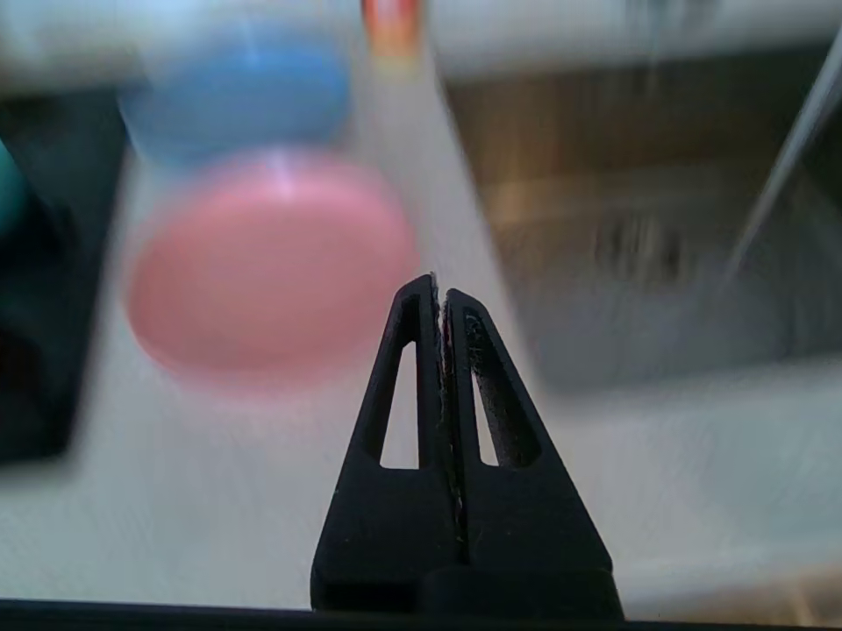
Would the pink plate @ column 278, row 259 go between two walls 10 cm apart? True or false?
Answer:
false
please estimate depth for the pink plate @ column 278, row 259
I need it in centimetres. Leave out the unit.
Answer:
43.0
